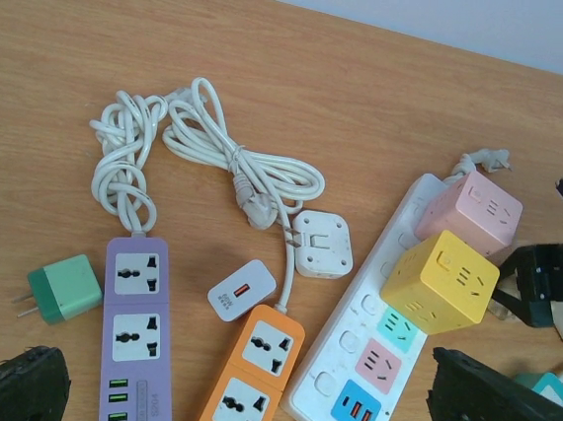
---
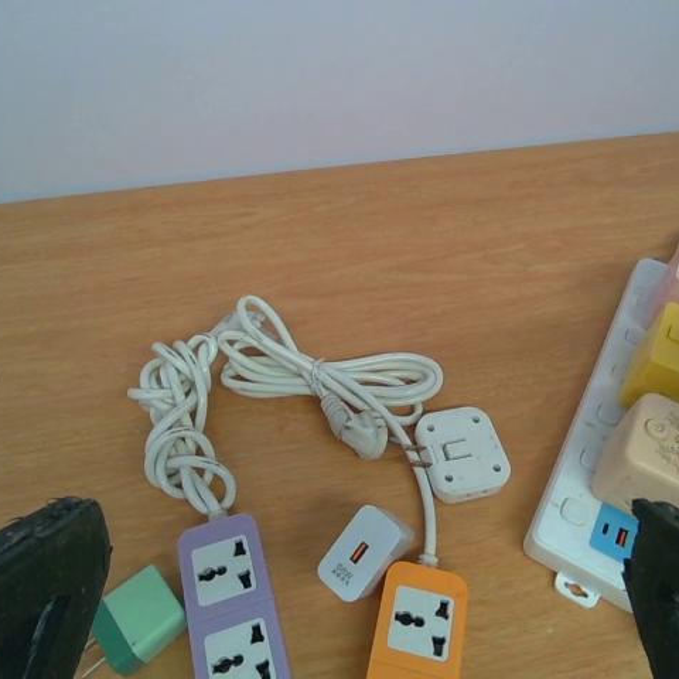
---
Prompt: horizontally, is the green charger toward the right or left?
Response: left

